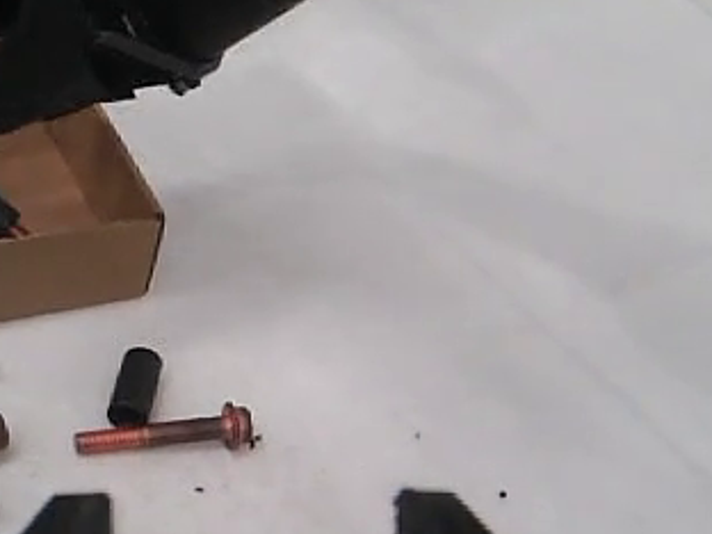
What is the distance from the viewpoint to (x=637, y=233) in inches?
26.35

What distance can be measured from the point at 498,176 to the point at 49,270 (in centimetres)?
30.1

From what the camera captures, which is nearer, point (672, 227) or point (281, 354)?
point (281, 354)

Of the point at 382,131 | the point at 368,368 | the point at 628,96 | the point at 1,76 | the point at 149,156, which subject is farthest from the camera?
the point at 628,96

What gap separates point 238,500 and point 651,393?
0.747ft

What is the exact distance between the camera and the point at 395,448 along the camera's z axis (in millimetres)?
492

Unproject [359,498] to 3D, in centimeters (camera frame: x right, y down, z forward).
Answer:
(0.1, 9.5, 46.5)

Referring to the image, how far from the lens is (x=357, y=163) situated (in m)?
0.642

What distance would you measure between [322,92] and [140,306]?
232 millimetres

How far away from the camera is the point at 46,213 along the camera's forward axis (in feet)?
1.747

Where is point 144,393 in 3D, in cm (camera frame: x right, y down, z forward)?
(-8.6, 5.2, 45.4)

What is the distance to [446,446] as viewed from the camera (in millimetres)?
502

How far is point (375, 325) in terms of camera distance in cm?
54.6

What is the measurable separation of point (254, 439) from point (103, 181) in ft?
0.489

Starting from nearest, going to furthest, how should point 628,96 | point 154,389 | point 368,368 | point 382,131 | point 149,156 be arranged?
point 154,389 < point 368,368 < point 149,156 < point 382,131 < point 628,96

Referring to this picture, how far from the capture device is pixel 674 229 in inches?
26.93

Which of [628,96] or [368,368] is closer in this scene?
[368,368]

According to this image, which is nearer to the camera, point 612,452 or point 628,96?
point 612,452

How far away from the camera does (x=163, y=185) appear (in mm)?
579

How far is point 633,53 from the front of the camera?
839mm

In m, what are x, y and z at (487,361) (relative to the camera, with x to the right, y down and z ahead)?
(0.062, 0.046, 0.550)

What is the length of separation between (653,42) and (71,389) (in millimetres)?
567

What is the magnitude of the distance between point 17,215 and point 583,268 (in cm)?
30.5
